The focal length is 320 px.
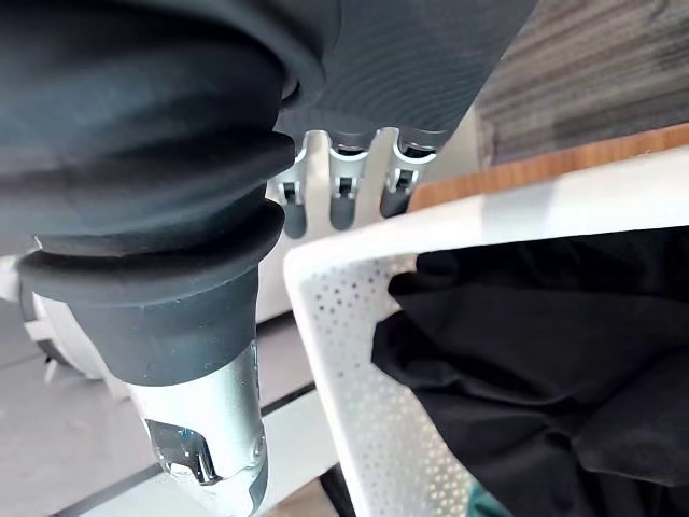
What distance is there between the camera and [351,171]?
0.557ft

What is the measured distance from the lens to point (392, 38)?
70 millimetres

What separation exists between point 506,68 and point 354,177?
559 mm

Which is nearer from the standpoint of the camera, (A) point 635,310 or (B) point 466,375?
(A) point 635,310

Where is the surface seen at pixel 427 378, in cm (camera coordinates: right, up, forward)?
(6.5, -7.5, 22.8)

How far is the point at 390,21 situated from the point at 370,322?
22.9cm

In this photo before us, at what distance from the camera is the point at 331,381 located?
0.259 m

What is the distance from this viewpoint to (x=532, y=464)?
0.661 feet

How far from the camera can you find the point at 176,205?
0.044 metres

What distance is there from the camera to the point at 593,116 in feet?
1.565

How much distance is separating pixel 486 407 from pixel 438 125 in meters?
0.179

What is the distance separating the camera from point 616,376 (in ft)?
0.554

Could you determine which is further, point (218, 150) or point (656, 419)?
point (656, 419)

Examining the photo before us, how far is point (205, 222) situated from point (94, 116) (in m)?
0.019

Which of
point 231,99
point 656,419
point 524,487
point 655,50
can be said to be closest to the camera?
point 231,99

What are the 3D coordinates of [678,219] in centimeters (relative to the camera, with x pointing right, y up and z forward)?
(10.6, 1.6, 9.9)

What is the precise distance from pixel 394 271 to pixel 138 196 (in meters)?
0.242

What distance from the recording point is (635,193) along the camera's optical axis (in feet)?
0.339

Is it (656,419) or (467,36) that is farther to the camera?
(656,419)

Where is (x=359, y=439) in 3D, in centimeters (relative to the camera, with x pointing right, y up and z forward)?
(2.0, -13.9, 27.0)

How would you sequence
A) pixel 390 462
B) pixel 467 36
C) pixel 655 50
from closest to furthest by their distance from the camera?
pixel 467 36, pixel 390 462, pixel 655 50

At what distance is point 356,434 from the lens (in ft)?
0.887

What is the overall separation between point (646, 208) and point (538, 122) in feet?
1.810
